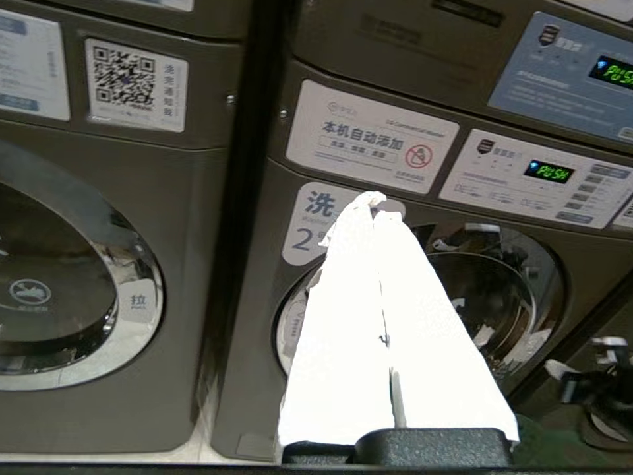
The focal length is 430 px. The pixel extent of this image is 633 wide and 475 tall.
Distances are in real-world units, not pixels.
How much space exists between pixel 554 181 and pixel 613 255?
0.764ft

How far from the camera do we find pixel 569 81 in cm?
46.0

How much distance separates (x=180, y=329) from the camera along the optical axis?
79.6cm

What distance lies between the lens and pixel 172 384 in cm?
90.6

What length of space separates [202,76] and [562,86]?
403 mm

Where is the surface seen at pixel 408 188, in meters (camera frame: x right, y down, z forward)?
(0.123, -0.065, 0.559)

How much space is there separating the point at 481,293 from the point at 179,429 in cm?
77.0

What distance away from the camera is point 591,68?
0.45 m

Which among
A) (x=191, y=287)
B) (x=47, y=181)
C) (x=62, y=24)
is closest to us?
(x=62, y=24)

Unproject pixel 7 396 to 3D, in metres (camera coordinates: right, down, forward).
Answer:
(-0.631, 0.326, 0.881)

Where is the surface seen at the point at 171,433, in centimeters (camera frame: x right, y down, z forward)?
(-34.8, 47.2, 102.2)

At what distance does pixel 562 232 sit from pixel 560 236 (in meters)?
0.01

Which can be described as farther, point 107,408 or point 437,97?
point 107,408

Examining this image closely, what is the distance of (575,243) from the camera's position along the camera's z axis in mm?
641

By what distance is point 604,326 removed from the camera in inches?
31.81

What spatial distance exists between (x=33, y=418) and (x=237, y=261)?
63.8cm

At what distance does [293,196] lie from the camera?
57.6cm

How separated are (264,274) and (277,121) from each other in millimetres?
260

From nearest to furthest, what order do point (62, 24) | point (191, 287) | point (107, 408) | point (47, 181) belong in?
point (62, 24), point (47, 181), point (191, 287), point (107, 408)

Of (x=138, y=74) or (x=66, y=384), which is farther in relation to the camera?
(x=66, y=384)

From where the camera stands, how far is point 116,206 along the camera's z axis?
586 millimetres

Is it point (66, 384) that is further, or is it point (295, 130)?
point (66, 384)

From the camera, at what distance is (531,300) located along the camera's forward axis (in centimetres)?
74.0
